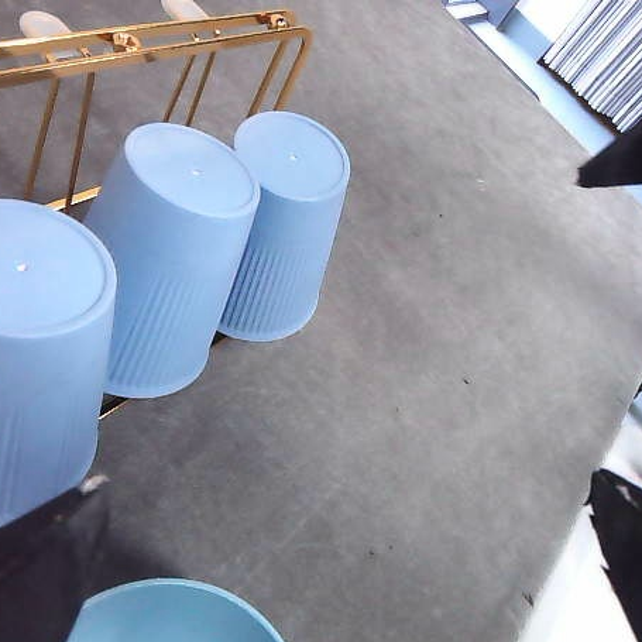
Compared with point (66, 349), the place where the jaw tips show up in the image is lower.
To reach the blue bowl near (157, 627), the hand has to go left.
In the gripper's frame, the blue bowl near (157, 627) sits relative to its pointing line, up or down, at 0.137 m down.
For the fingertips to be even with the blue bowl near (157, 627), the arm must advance 0.106 m.
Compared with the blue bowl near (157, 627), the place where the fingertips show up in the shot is higher.
